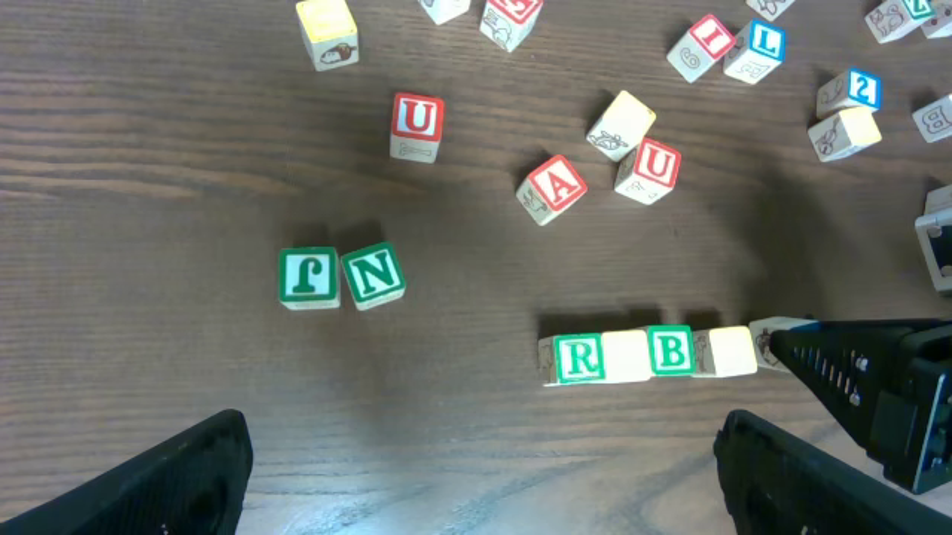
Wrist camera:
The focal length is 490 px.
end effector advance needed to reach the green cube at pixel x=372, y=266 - 17.1 centimeters
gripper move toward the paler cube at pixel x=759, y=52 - 21.1 centimeters to the right / 5.9 centimeters up / 32.7 centimeters forward
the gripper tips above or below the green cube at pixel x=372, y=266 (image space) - below
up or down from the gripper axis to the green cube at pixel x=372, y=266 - down
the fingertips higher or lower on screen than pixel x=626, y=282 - lower
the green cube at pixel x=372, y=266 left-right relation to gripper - left
